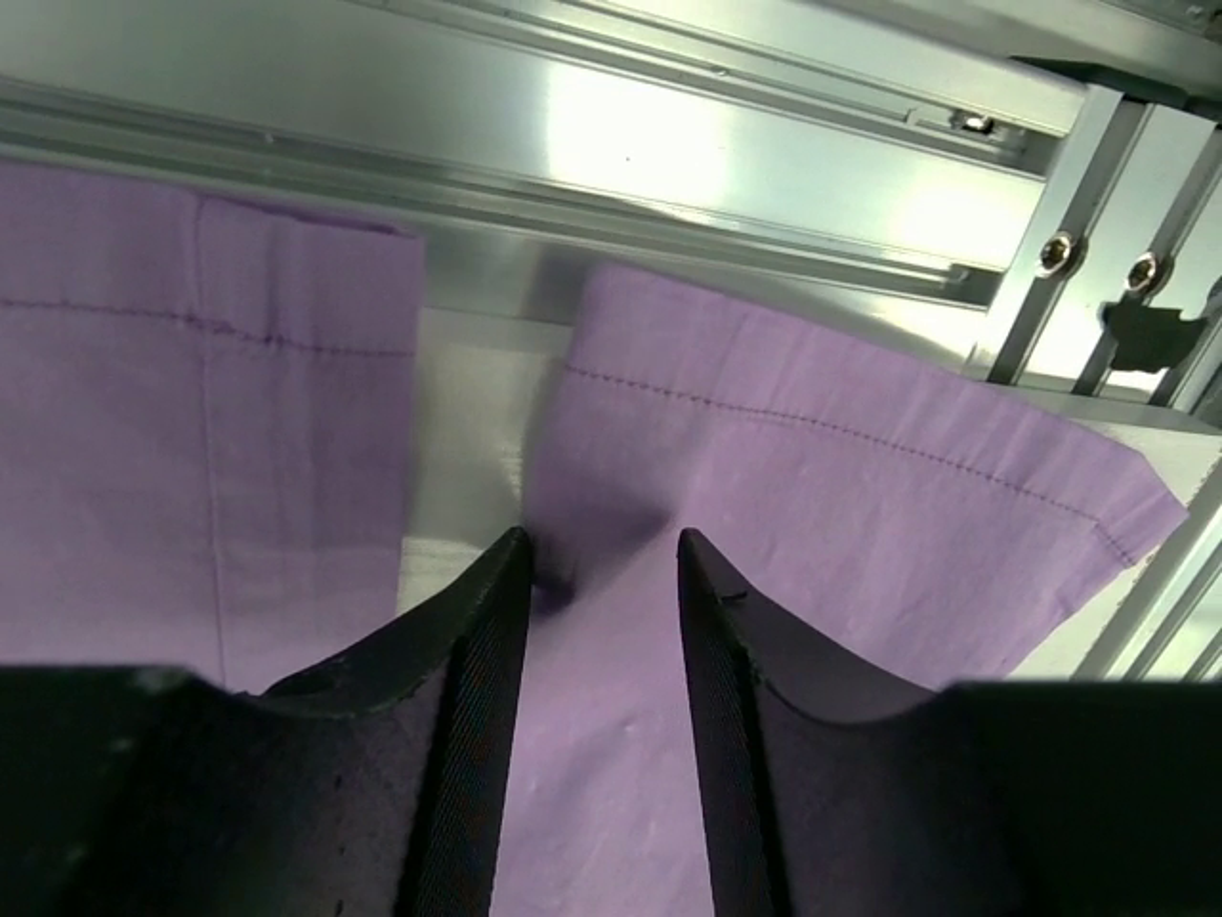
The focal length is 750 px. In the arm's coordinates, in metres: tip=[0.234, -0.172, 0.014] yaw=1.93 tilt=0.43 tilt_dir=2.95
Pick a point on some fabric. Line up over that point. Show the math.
Fabric: pixel (205, 352)
Going straight down, the gripper lands at: (593, 529)
Offset right in the picture ≈ -0.064 m
Offset up in the picture ≈ 0.045 m
Picture right, in the arm's axes = (cos(yaw), sin(yaw)) = (cos(1.93), sin(1.93)) = (-0.352, 0.936)
Picture up, in the arm's axes = (-sin(yaw), cos(yaw)) = (-0.936, -0.352)
Move = offset right × picture right + offset up × picture up = -0.064 × (-0.352, 0.936) + 0.045 × (-0.936, -0.352) = (-0.020, -0.076) m
Goal = tip + move = (0.234, -0.172) + (-0.020, -0.076) = (0.214, -0.248) m
Length of the move = √((-0.020)² + (-0.076)²) = 0.079 m
Already lined up (within 0.02 m)? 0.079 ≥ 0.02, so no
